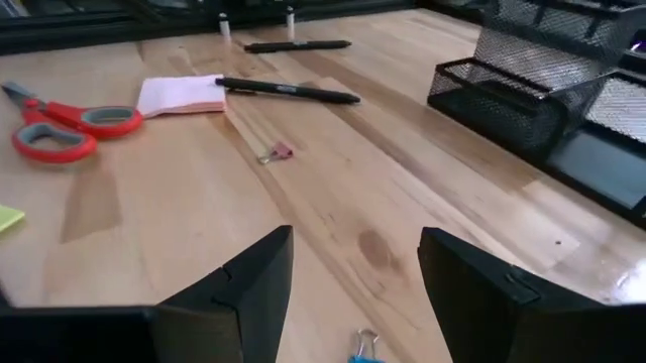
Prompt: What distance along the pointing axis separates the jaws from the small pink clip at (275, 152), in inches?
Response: Around 5.7 in forward.

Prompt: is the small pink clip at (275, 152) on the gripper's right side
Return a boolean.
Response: False

